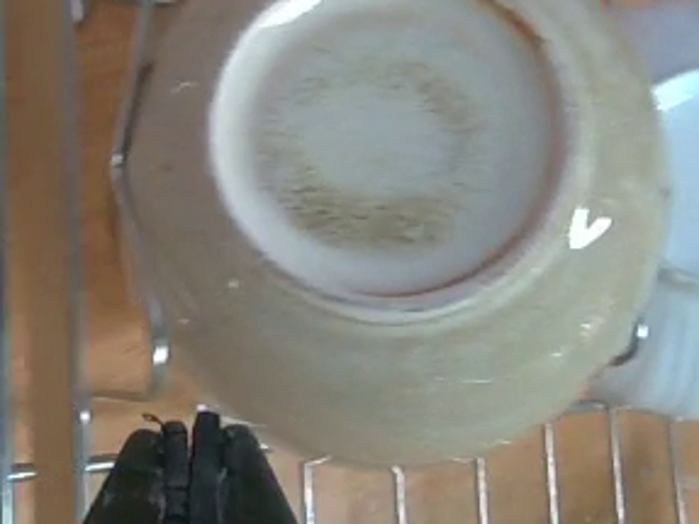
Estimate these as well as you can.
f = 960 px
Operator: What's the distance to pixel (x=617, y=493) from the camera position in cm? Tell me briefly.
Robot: Pixel (x=617, y=493) appears at a camera distance of 36.3 cm.
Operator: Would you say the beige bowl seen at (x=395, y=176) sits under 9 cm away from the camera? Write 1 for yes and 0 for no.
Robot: 0
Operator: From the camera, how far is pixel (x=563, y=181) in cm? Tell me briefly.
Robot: Along the camera's viewing axis, pixel (x=563, y=181) is 15.0 cm out.
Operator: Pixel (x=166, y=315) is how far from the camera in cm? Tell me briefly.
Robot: In this image, the depth of pixel (x=166, y=315) is roughly 16.1 cm.
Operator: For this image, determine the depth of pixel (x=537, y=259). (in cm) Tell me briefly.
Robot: Pixel (x=537, y=259) is at a depth of 15.1 cm.
